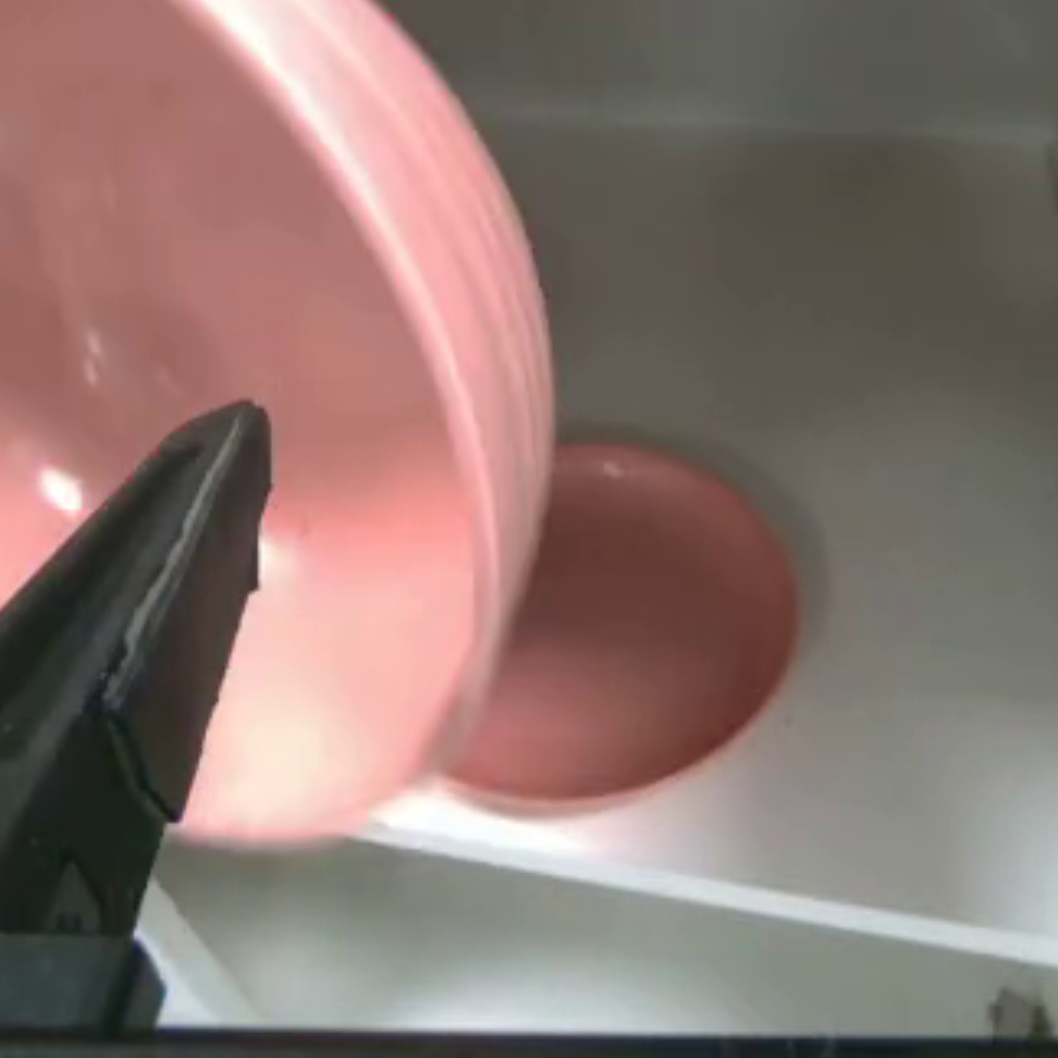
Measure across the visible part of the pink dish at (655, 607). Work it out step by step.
Actual size ≈ 13.9 cm
Edge pixels: (588, 807), (702, 470)
Apparent size = √((702 − 588)² + (807 − 470)²) = 356 px
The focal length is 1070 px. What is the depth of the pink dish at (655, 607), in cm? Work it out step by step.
Distance from the camera = focal length × actual size ÷ apparent size = 1070 × 13.9 ÷ 356 = 41.8 cm
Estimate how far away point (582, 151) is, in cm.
69.2
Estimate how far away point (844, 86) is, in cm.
66.3
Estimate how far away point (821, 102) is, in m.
0.675
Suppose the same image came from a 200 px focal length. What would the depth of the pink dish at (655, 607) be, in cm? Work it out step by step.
Distance from the camera = focal length × actual size ÷ apparent size = 200 × 13.9 ÷ 356 = 7.8 cm
